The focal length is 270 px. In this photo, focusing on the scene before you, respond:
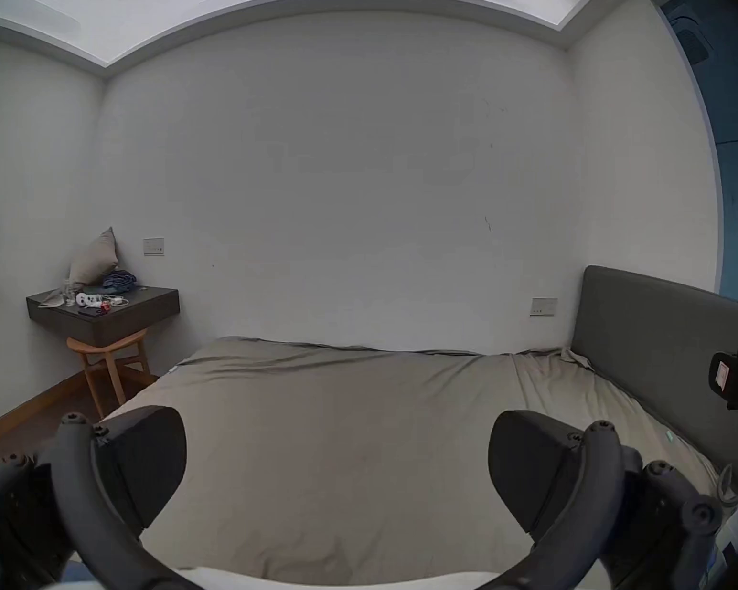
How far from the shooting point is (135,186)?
1.124 m

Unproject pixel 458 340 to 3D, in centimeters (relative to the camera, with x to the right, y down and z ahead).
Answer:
(45.4, 23.2, 132.9)

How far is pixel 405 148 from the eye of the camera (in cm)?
111.9

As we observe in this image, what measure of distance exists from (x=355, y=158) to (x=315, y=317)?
77.9 centimetres

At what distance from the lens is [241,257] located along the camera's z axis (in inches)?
48.58

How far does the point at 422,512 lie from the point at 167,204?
1.710m

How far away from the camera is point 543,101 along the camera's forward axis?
40.52 inches

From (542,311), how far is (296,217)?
4.455 ft

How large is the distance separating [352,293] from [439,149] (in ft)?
2.617

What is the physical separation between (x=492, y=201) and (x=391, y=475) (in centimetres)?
118.8

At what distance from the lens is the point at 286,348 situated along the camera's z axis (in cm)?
125.8

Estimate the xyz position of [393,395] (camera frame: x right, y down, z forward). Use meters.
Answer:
(0.094, 0.364, 0.945)

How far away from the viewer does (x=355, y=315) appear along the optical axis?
1.299 meters

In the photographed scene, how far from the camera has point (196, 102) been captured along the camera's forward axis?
3.366 feet

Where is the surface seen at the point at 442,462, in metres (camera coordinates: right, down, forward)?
(0.204, 0.445, 0.626)

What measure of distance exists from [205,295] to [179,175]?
68.6 centimetres

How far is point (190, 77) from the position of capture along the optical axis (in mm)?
978

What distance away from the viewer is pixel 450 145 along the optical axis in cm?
111.3

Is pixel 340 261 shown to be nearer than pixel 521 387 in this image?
No

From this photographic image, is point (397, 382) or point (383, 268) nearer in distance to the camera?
point (397, 382)

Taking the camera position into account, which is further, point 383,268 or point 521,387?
point 383,268
